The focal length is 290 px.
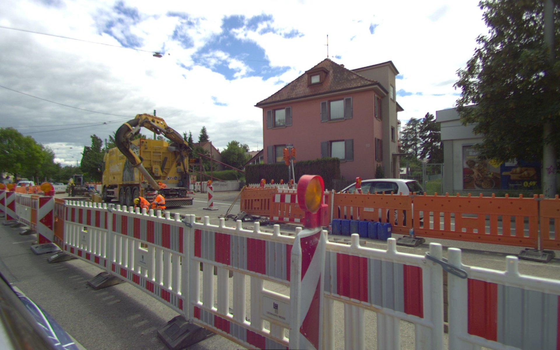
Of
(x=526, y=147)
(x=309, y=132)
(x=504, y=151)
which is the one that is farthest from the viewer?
(x=309, y=132)

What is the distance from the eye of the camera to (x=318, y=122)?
2156 cm

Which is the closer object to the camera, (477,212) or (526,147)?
(477,212)

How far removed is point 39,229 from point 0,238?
2054 millimetres

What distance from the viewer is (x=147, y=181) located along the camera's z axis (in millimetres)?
15165

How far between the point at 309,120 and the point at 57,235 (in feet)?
59.4

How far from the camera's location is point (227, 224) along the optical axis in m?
10.5

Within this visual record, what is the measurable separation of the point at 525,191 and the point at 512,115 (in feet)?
15.0

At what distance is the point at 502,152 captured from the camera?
1181 centimetres

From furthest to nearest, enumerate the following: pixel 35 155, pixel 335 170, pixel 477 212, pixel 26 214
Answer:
1. pixel 35 155
2. pixel 335 170
3. pixel 26 214
4. pixel 477 212

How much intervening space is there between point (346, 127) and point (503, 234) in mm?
15484

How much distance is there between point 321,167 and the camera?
58.7ft

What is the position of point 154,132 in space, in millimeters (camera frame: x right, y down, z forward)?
(-5968, -1960, 14281)

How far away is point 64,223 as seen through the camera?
18.1 ft

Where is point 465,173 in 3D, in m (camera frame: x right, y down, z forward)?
(10.71, -0.05, 16.38)

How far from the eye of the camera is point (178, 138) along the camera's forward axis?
14.9 m

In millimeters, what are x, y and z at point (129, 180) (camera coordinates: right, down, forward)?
(-8259, 378, 16417)

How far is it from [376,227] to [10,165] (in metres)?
64.4

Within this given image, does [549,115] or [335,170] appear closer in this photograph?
[549,115]

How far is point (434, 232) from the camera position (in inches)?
250

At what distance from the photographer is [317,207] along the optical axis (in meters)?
8.33

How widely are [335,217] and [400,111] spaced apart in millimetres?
21542

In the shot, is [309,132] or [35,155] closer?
[309,132]
